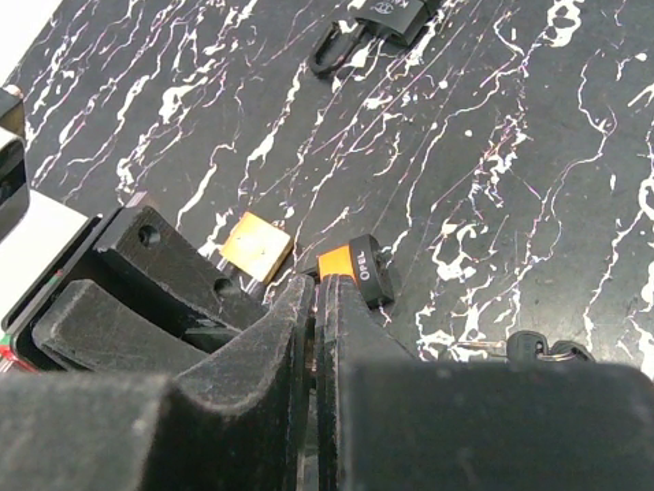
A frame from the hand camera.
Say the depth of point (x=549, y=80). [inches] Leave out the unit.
14.7
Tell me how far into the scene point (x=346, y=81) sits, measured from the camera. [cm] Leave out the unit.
44.0
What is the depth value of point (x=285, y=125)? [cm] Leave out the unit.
45.0
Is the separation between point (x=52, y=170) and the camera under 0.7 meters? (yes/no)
yes
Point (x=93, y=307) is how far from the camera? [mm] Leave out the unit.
166
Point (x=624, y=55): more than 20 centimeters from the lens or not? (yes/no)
yes
